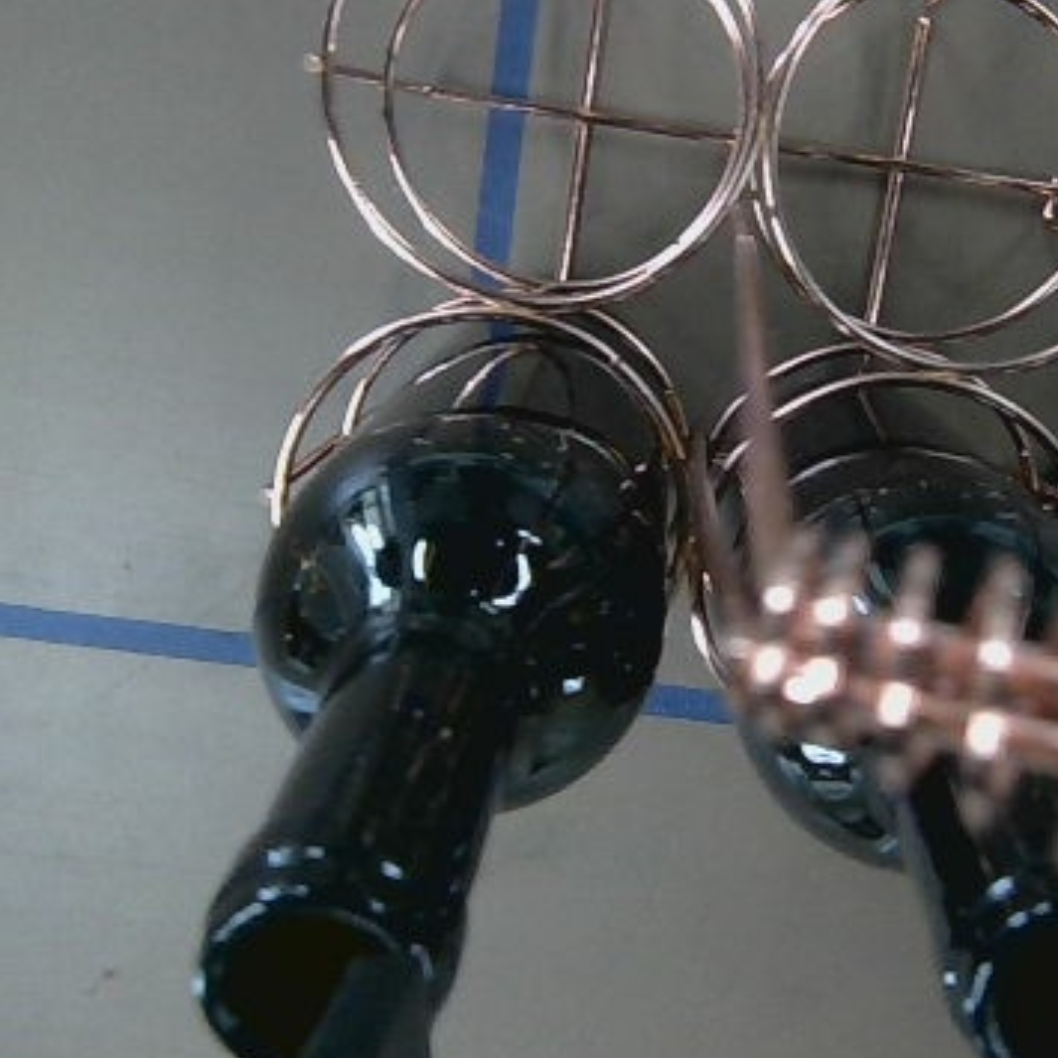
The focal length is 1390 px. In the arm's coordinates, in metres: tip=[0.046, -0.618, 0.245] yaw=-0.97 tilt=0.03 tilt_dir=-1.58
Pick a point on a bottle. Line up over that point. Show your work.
Bottle: pixel (466, 564)
Going straight down, the gripper lands at: (773, 740)
Error right in the picture ≈ -0.049 m
Error up in the picture ≈ 0.036 m
Picture right, in the arm's axes = (cos(yaw), sin(yaw)) = (cos(-0.97), sin(-0.97)) = (0.565, -0.825)
Picture up, in the arm's axes = (-sin(yaw), cos(yaw)) = (0.825, 0.565)
Move = error right · picture right + error up · picture up = -0.049 · (0.565, -0.825) + 0.036 · (0.825, 0.565) = (0.002, 0.061) m
Goal = tip + move = (0.046, -0.618) + (0.002, 0.061) = (0.048, -0.557) m
Distance to move = √(0.002² + 0.061²) = 0.061 m
Lined up already (within 0.02 m)? 0.061 ≥ 0.02, so no
